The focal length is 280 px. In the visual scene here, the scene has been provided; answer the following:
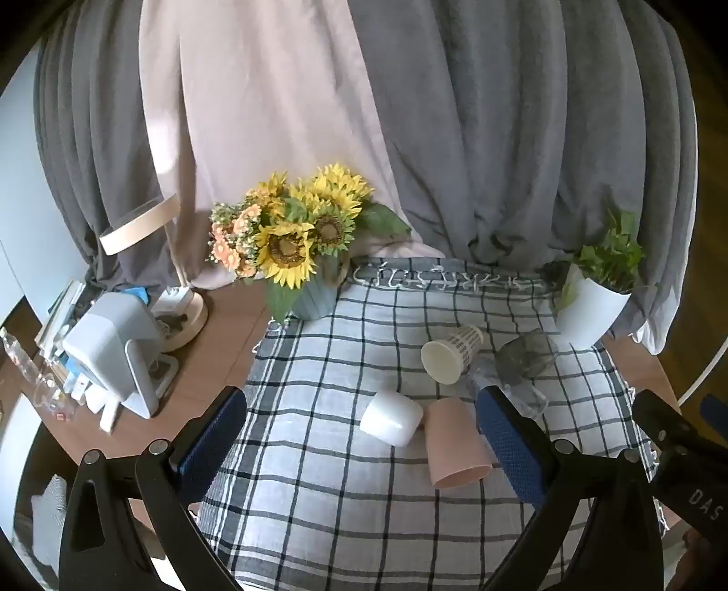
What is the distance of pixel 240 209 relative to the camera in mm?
368

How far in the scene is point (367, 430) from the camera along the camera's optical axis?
0.327 m

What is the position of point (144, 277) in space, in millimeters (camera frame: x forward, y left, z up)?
(651, 644, 90)

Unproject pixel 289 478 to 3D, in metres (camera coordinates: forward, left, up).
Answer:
(0.311, 0.094, -0.225)

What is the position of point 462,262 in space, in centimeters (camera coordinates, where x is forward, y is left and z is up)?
(58.2, -22.5, 10.0)

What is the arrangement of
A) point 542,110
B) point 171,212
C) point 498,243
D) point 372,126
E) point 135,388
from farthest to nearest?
point 498,243 → point 372,126 → point 171,212 → point 135,388 → point 542,110

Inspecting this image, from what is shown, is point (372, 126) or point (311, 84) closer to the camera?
point (311, 84)

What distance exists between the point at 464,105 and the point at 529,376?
0.463 meters

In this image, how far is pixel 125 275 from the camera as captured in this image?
24.49 inches

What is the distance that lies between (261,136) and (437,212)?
386mm

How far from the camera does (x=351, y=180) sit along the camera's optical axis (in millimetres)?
435

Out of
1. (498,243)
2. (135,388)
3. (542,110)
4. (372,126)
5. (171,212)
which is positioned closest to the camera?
(542,110)

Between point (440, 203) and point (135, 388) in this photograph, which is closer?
point (135, 388)

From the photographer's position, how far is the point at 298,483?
30.7 cm

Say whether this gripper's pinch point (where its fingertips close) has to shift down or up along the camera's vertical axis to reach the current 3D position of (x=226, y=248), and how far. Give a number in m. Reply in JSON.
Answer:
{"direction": "up", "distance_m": 0.117}

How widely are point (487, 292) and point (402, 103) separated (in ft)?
1.370

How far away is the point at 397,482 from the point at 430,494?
45 millimetres

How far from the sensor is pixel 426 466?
0.317 meters

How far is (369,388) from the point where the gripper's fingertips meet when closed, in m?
0.302

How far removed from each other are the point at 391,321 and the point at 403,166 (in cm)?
31.3

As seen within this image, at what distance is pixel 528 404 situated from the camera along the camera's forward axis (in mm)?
311

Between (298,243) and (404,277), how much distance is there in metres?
0.308

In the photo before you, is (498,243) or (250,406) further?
(498,243)

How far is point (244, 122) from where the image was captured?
39.7 centimetres

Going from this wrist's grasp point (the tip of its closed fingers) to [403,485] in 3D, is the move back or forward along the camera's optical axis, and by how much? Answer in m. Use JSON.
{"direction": "forward", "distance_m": 0.168}

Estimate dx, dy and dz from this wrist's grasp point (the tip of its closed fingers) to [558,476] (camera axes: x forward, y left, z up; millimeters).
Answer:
(-81, -52, -9)

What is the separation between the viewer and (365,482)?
306 millimetres
